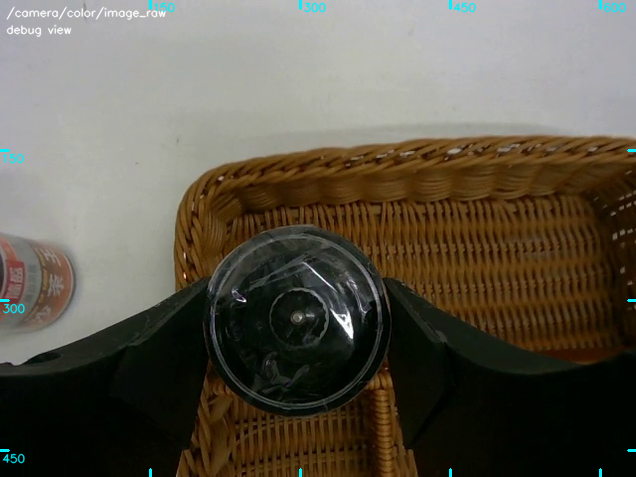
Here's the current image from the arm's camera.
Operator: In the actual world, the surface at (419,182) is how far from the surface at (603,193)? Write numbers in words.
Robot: thirteen centimetres
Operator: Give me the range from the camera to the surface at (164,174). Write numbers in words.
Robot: twenty-eight centimetres
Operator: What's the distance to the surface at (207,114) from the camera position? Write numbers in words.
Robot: twenty-nine centimetres
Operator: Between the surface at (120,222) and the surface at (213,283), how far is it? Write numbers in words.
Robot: eighteen centimetres
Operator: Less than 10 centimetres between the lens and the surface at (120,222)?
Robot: no
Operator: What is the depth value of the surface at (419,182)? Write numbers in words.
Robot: twenty-four centimetres
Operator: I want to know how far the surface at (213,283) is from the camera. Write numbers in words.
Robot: thirteen centimetres
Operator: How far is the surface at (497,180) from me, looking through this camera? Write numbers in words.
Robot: twenty-four centimetres
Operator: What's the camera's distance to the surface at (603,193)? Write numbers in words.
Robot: twenty-five centimetres
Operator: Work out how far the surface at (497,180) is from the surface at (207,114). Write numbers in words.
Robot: twenty-one centimetres
